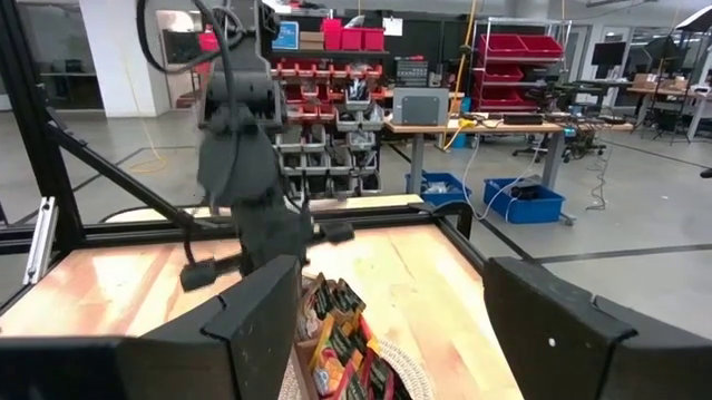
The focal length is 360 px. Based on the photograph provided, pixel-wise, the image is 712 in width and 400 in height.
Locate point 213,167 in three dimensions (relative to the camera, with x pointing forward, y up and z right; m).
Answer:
(0.295, 0.026, -0.116)

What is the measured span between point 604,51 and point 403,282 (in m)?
5.05

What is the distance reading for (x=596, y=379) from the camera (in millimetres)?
61

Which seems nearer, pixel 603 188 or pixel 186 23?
pixel 603 188

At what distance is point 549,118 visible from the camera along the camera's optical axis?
256.2cm

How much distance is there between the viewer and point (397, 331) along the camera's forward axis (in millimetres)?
481

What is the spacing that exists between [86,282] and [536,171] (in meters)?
3.69

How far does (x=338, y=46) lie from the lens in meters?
2.13

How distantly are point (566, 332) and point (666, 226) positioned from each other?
10.986 feet

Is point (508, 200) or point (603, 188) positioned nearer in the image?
point (508, 200)

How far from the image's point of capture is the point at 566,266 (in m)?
2.09

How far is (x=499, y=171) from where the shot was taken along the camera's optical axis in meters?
3.60

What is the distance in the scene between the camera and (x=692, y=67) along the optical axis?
456.6 centimetres

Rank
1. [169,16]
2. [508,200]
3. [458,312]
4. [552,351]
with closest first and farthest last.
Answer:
[552,351]
[458,312]
[508,200]
[169,16]

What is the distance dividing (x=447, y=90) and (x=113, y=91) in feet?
15.99

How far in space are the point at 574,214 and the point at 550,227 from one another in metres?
0.39

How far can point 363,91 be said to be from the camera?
2.18 m

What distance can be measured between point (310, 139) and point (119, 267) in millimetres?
1732

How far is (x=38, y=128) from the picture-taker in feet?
1.93

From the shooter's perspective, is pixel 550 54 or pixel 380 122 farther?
pixel 550 54

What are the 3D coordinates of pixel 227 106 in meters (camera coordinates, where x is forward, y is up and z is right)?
(0.310, 0.080, -0.110)

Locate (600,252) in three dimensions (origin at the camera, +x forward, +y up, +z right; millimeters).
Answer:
(2236, -329, 1534)

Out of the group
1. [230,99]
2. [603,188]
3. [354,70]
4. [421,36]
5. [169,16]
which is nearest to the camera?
[230,99]
